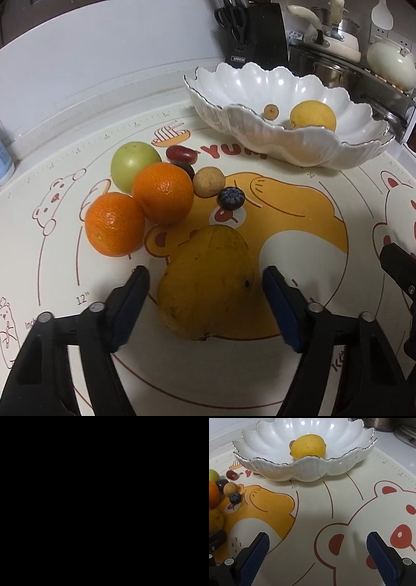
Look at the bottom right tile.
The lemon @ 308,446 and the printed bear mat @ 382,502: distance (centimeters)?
Best guess: 15.0 centimetres.
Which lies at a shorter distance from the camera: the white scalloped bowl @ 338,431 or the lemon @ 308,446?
The lemon is closer.
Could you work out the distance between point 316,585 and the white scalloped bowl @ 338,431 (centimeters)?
Approximately 33.5 centimetres.
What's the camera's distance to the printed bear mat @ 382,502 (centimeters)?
That's 19.5 centimetres.
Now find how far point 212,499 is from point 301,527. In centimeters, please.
I get 15.8 centimetres.
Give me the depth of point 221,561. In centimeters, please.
Depth: 14.0 centimetres.
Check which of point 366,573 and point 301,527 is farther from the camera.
Point 301,527 lies farther out.
